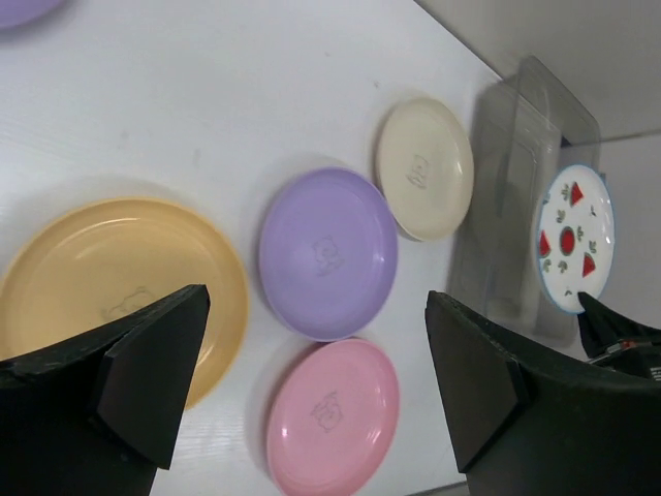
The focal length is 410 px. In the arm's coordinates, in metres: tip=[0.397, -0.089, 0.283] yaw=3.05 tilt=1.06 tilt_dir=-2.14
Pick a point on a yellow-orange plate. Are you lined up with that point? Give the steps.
Yellow-orange plate: at (111, 257)
Spot straight below the gripper: (137, 270)
Error right in the picture ≈ -0.021 m
Error up in the picture ≈ 0.011 m
Picture right, in the arm's axes = (cos(yaw), sin(yaw)) = (cos(3.05), sin(3.05)) = (-0.996, 0.091)
Picture up, in the arm's axes = (-sin(yaw), cos(yaw)) = (-0.091, -0.996)
Move = error right × picture right + error up × picture up = -0.021 × (-0.996, 0.091) + 0.011 × (-0.091, -0.996) = (0.020, -0.013) m
Goal = tip + move = (0.397, -0.089) + (0.020, -0.013) = (0.417, -0.102) m
Distance to move = √(0.020² + (-0.013)²) = 0.024 m
Lined up (within 0.02 m)? 0.024 ≥ 0.02, so no
